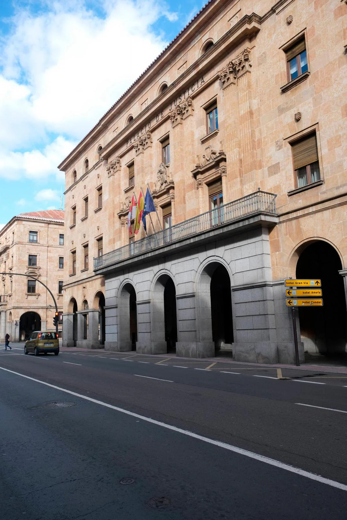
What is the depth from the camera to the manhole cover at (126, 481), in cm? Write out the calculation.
Edges: (119, 481), (134, 481)
Actual span parallel to the image plane ≈ 15.7 cm
Span in the image = 134 - 119 = 15 px
Focal length ≈ 420 px
Distance = focal length * actual span / span in the image = 420 * 15.7 / 15 = 439.6 cm
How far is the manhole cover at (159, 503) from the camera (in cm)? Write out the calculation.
Edges: (147, 502), (171, 502)
Actual span parallel to the image plane ≈ 22.8 cm
Span in the image = 171 - 147 = 24 px
Distance = focal length * actual span / span in the image = 420 * 22.8 / 24 = 399.0 cm
